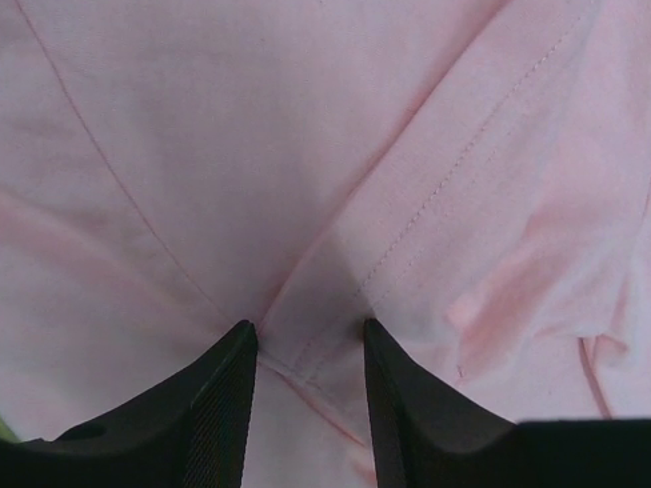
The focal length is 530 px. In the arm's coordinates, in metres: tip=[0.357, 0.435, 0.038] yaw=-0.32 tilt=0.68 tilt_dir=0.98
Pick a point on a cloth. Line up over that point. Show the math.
Cloth: pixel (476, 146)
Where the gripper would land: (303, 322)
Gap right in the image ≈ 0.051 m
Gap up in the image ≈ 0.051 m
Image right, in the arm's axes = (cos(yaw), sin(yaw)) = (cos(-0.32), sin(-0.32)) = (0.949, -0.315)
Image up, in the arm's axes = (-sin(yaw), cos(yaw)) = (0.315, 0.949)
Move = gap right * image right + gap up * image up = 0.051 * (0.949, -0.315) + 0.051 * (0.315, 0.949) = (0.064, 0.032) m
Target = tip + move = (0.357, 0.435) + (0.064, 0.032) = (0.421, 0.467) m
Length of the move = sqrt(0.064^2 + 0.032^2) = 0.072 m
Lined up before the move (within 0.02 m)? 0.072 >= 0.02, so no
